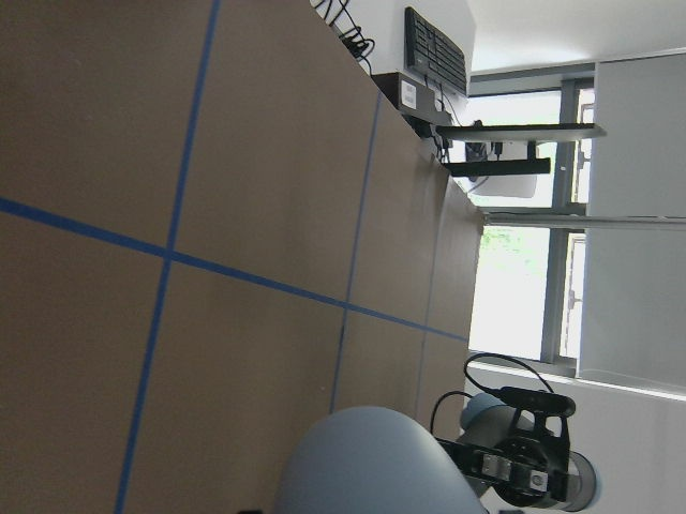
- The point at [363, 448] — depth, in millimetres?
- Roughly 178 mm from the viewpoint.
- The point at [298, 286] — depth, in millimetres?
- Roughly 737 mm from the viewpoint.
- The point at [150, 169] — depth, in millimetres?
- Roughly 510 mm from the viewpoint.
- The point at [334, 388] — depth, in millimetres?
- Roughly 820 mm from the viewpoint.
